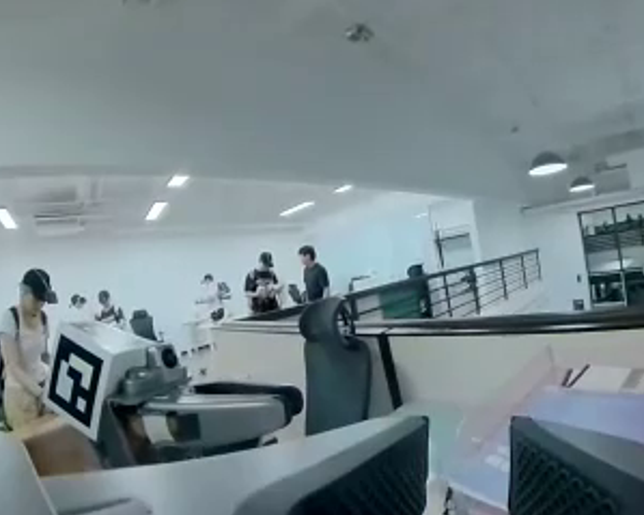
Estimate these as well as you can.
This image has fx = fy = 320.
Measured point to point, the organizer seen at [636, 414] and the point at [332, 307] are 0.94 meters apart.
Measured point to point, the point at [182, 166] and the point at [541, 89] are 4.09 meters apart.
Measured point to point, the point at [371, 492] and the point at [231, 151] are 3.03 meters apart.
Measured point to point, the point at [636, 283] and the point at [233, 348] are 6.50 meters apart.
